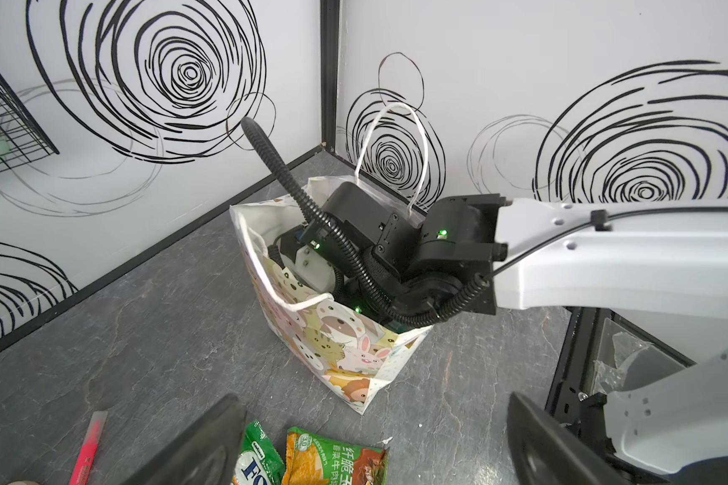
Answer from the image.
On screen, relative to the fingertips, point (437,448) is lower.
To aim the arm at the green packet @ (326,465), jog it 62 millimetres left and 307 millimetres down.
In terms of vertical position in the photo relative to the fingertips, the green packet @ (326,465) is further down.
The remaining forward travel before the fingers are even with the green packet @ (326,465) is 137 millimetres.
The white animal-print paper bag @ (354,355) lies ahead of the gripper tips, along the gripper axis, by 142 millimetres.
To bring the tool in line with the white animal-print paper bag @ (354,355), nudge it left.
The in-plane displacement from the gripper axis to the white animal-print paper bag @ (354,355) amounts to 21 millimetres left and 132 millimetres down.
